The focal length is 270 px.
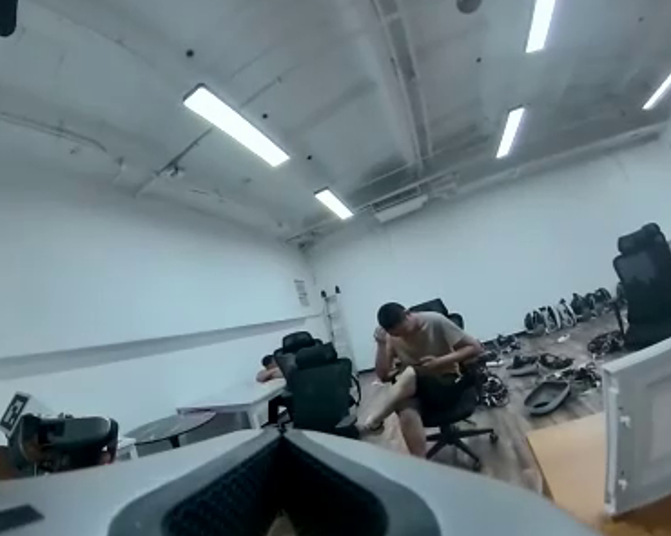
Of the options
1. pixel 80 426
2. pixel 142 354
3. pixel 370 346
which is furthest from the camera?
pixel 370 346

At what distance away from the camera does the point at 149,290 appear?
232.6 cm

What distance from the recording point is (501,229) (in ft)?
15.605

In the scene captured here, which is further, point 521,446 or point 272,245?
point 272,245

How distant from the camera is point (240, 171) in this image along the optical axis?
333.3cm

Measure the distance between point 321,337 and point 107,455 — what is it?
542.2cm

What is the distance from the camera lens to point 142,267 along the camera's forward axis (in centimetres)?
232.5

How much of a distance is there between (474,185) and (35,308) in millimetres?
6034

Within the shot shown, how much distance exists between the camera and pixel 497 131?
174.92 inches

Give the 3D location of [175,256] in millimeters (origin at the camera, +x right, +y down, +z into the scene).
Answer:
(-1797, -168, 2770)

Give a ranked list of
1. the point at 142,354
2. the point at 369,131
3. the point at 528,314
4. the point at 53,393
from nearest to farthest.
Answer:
1. the point at 53,393
2. the point at 142,354
3. the point at 369,131
4. the point at 528,314

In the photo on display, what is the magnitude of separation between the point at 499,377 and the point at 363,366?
9.622 feet

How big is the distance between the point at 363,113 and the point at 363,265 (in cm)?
310.1

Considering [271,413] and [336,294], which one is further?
[336,294]

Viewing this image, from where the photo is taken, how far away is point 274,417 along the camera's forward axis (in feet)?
9.315

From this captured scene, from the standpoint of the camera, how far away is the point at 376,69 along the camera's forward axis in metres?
2.552

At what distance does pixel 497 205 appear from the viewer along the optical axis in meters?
4.816

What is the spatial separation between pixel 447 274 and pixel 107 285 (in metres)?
5.138

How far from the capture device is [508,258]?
15.236ft

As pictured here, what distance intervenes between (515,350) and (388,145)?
3586mm

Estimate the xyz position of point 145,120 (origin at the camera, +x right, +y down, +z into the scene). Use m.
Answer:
(-1.624, -1.385, 1.969)

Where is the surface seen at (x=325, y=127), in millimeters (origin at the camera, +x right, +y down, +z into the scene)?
(-84, -1740, 3261)

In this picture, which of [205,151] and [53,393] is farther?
[205,151]
